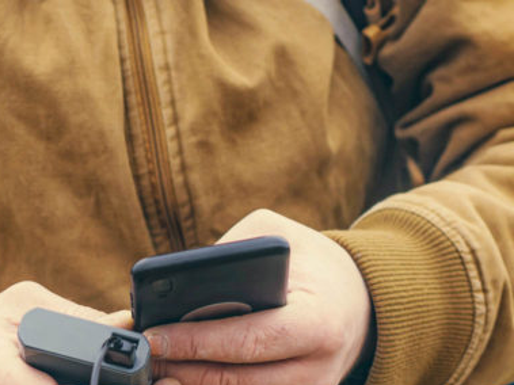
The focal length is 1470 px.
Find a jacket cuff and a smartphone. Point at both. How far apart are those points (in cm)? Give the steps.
Jacket cuff: pixel (410, 312), depth ≈ 81.9 cm
Smartphone: pixel (209, 282), depth ≈ 73.0 cm
Difference across the image ≈ 10.0 cm
Depth difference = 81.9 − 73.0 = 8.9 cm
Straight-line distance = √(difference across the image² + depth difference²) = √(10.0² + 8.9²) = 13.4 cm
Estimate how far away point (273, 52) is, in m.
0.916
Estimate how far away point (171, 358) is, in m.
0.761
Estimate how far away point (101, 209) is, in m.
0.885
